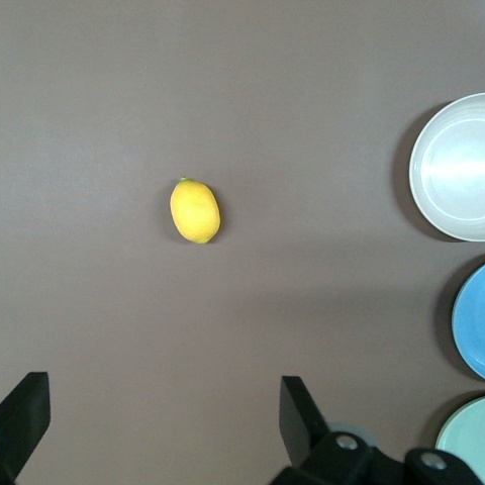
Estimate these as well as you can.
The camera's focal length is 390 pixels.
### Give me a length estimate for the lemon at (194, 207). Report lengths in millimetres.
approximately 86 millimetres

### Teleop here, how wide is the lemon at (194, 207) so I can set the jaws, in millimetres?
approximately 59 millimetres

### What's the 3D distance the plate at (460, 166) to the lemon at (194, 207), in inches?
approximately 15 inches

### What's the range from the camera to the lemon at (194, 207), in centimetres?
approximately 50 centimetres

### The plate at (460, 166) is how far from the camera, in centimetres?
approximately 54 centimetres

